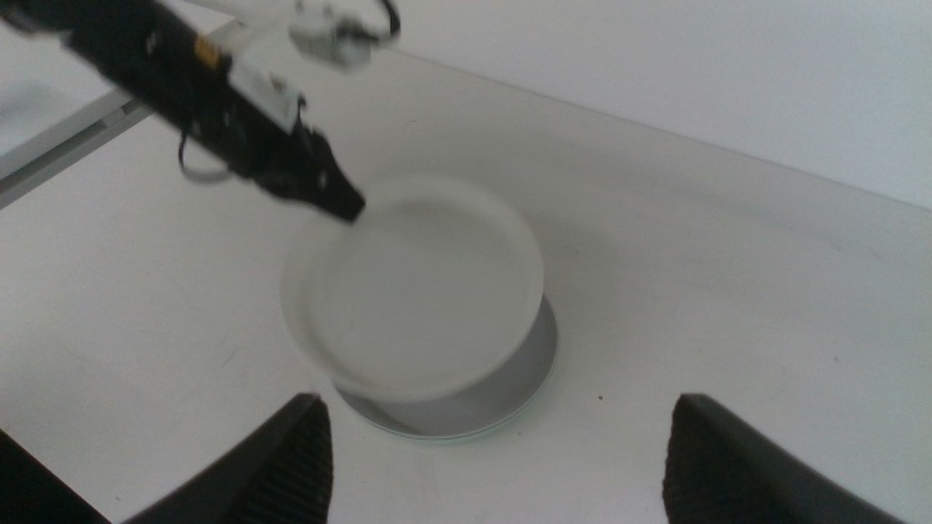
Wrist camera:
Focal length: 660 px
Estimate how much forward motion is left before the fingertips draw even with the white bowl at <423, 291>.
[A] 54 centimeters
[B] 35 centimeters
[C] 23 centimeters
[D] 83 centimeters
[B]
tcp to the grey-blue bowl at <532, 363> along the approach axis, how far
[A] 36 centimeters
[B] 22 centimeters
[A]
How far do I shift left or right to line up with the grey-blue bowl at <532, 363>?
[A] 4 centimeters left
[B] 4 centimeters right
[B]
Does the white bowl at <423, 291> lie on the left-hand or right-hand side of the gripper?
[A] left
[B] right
[A]
